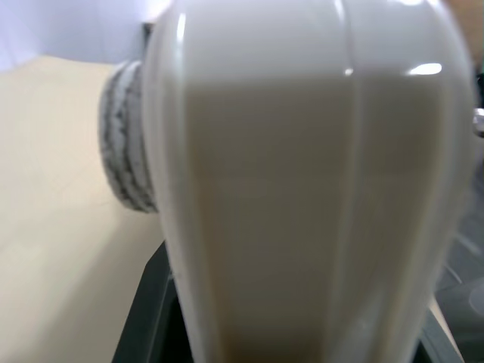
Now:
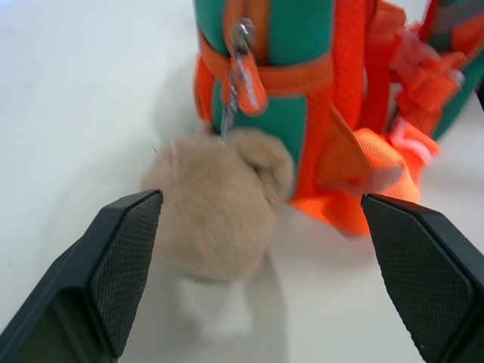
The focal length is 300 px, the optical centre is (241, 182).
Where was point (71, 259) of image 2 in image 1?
on the gripper
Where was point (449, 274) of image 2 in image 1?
on the gripper
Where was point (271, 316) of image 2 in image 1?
out of view
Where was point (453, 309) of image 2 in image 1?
on the gripper
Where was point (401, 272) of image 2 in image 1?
on the gripper
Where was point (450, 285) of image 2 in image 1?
on the gripper
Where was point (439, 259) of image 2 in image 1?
on the gripper
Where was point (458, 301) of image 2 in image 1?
on the gripper
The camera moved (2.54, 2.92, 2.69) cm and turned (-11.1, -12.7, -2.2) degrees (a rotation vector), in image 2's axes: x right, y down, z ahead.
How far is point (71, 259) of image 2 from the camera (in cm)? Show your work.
Match in image 1: it moves with the camera, so can't triangulate
Depth by eye: about 6.1 cm
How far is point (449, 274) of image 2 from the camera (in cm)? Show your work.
Match in image 1: it moves with the camera, so can't triangulate
Depth by eye: about 6.3 cm
